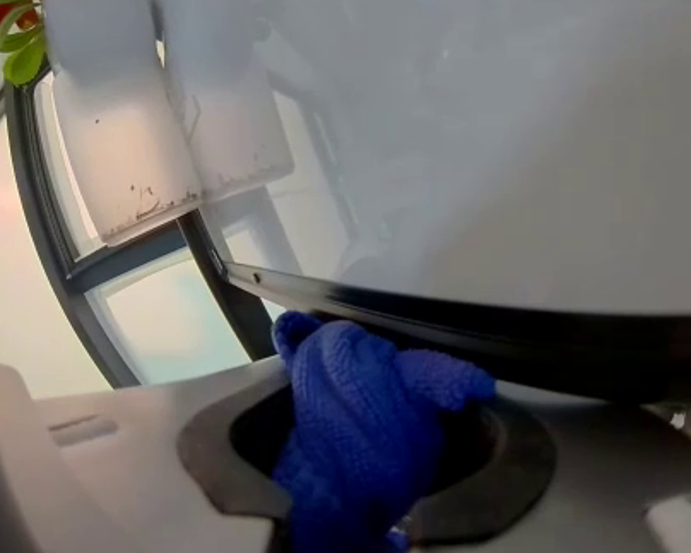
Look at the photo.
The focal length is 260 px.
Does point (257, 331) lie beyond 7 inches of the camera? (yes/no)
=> yes
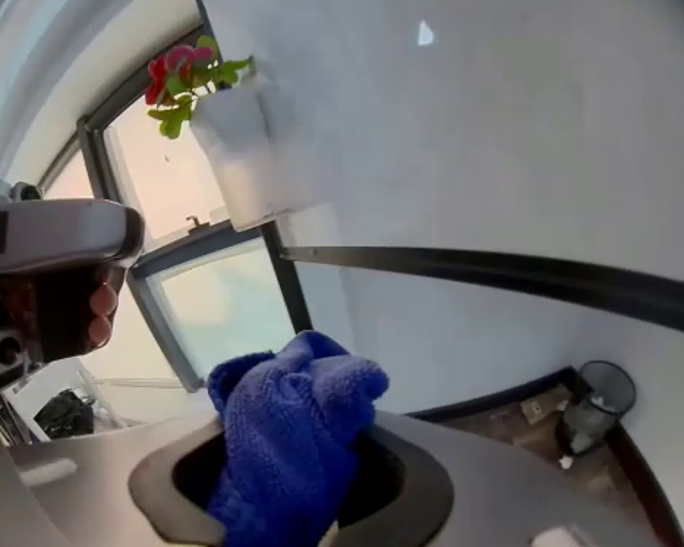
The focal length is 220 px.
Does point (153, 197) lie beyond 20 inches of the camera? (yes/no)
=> yes
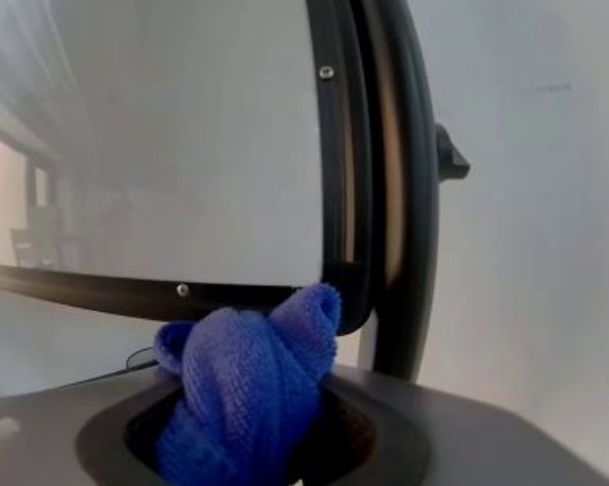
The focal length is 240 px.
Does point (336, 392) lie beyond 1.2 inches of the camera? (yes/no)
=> yes
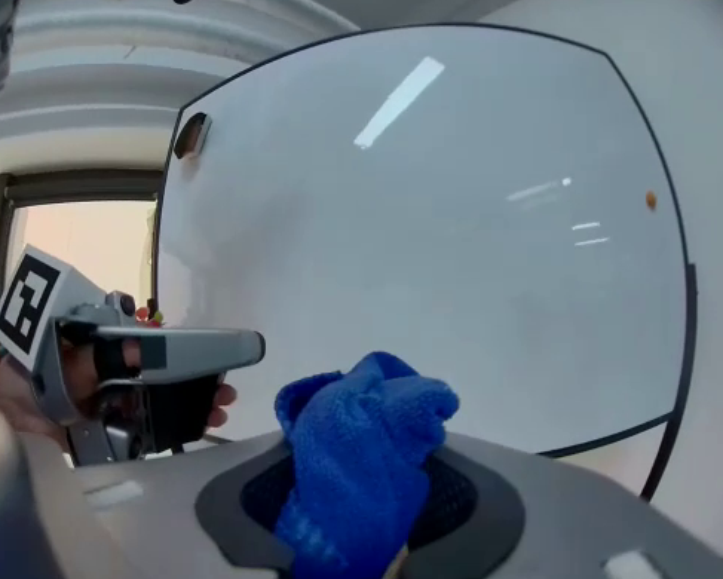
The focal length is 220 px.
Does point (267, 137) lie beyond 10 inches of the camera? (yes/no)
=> yes
